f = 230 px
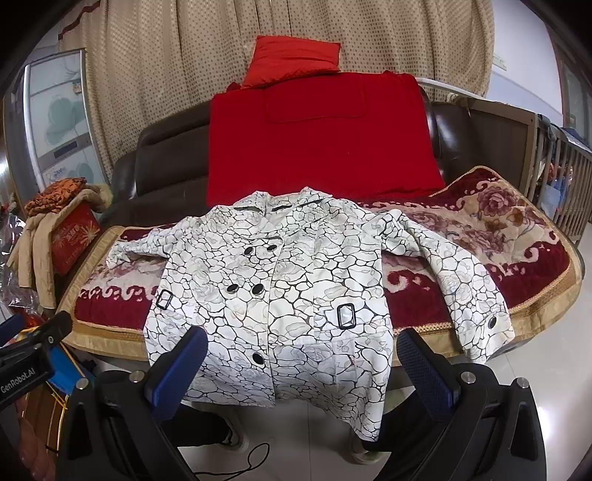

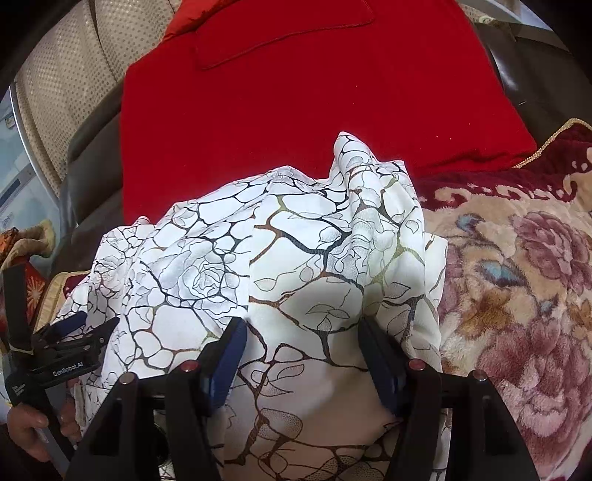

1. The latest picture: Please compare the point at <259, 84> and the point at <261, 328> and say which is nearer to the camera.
the point at <261, 328>
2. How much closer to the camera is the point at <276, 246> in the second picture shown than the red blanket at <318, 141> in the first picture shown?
61.0 cm
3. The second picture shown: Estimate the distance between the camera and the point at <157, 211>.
39.5 cm
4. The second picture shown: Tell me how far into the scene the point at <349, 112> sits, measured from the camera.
28.3 cm
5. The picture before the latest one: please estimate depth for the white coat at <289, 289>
38.5 cm
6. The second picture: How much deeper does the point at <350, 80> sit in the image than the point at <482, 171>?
3.6 cm
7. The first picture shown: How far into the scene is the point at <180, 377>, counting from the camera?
8.1 cm
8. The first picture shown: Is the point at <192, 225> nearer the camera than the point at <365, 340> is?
no
